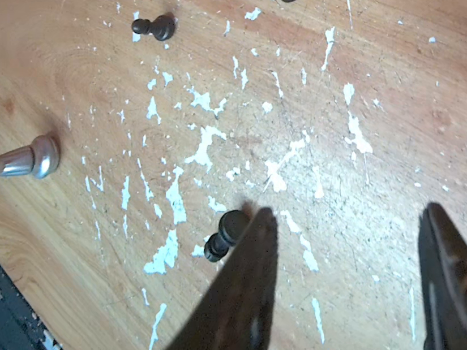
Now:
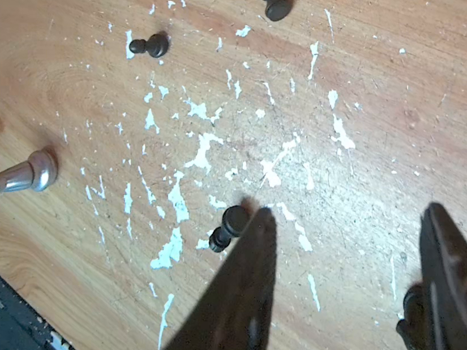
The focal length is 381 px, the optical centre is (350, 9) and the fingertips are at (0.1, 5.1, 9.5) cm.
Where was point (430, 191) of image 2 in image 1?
[461, 211]
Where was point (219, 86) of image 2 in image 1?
[225, 74]
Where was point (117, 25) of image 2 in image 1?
[125, 5]
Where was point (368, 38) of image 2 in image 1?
[392, 24]
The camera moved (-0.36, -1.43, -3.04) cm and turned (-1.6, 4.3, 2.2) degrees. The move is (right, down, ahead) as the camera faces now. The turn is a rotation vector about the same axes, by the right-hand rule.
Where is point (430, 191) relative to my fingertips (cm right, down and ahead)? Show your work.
In image 1: (461, 211)
Lens distortion: small
Without the rotation = (461, 211) rotated by (1.6, -4.3, -2.2) degrees = (436, 190)
Parallax in x = 436 − 430 = 6 px, too small to triangulate
Depth by eye ≈ 20.2 cm
Right of the camera ≈ 4.2 cm
Down from the camera ≈ 9.0 cm
Offset = (right, down, depth) − fingertips = (4.2, 9.0, 20.2) − (0.1, 5.1, 9.5) = (4.1, 3.9, 10.7) cm
Between the fingers? no
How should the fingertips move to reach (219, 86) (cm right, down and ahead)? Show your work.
In image 1: (225, 74)
Lens distortion: small
Without the rotation = (225, 74) rotated by (1.6, -4.3, -2.2) degrees = (196, 70)
Parallax in x = 196 − 219 = -23 px
Pixels from centre = 196 − 350 = -154 px
Depth = (focal length × move right − pixels from centre × move ahead) ÷ parallax = (381 × (-0.36) − (-154) × (-3.04)) ÷ (-23) = (-137.16 − 468.16) ÷ (-23) = -605.32 ÷ (-23) = 26.3 cm
Right of the camera ≈ -9.0 cm
Down from the camera ≈ 4.9 cm
Offset = (right, down, depth) − fingertips = (-9.0, 4.9, 26.3) − (0.1, 5.1, 9.5) = (-9.1, -0.2, 16.8) cm
Between the fingers? no
